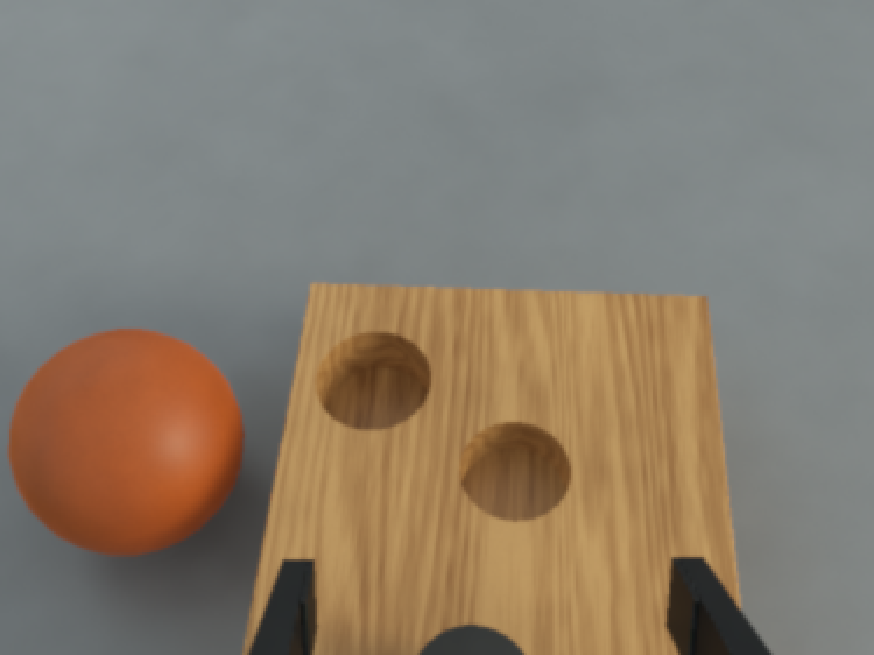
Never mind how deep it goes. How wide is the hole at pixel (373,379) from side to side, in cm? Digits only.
3
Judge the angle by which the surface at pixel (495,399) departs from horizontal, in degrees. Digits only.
0
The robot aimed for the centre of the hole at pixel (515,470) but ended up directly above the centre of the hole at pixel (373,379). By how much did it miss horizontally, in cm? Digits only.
5
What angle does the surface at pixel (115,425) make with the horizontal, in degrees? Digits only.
24
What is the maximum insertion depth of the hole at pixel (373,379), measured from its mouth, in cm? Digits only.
2
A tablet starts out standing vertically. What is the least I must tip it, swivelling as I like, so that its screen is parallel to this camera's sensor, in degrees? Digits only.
55
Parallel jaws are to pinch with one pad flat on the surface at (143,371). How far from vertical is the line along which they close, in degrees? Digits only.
23
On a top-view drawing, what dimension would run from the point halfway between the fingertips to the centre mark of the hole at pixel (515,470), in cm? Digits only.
5
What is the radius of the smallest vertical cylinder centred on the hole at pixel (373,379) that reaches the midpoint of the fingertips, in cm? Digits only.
9
